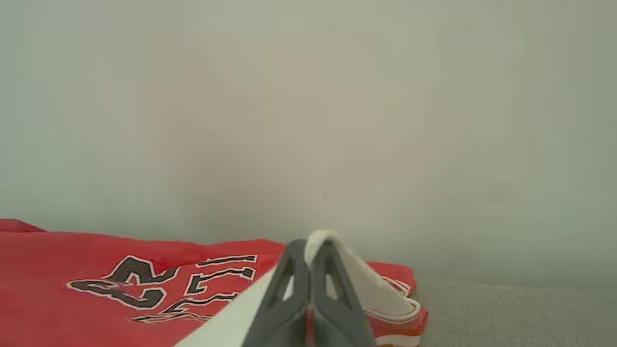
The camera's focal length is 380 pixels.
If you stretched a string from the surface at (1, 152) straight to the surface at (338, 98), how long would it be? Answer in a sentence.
A straight line from the surface at (1, 152) to the surface at (338, 98) would be 50.2 centimetres long.

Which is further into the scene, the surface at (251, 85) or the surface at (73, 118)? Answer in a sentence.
Of the surface at (251, 85) and the surface at (73, 118), the more remote from the camera is the surface at (73, 118).

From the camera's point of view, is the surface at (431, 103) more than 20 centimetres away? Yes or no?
yes

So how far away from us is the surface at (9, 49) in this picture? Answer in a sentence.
In this image, the depth of the surface at (9, 49) is roughly 42.2 centimetres.

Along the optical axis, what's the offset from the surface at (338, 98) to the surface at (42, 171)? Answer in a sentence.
The range offset of the surface at (42, 171) beyond the surface at (338, 98) is 20.8 centimetres.

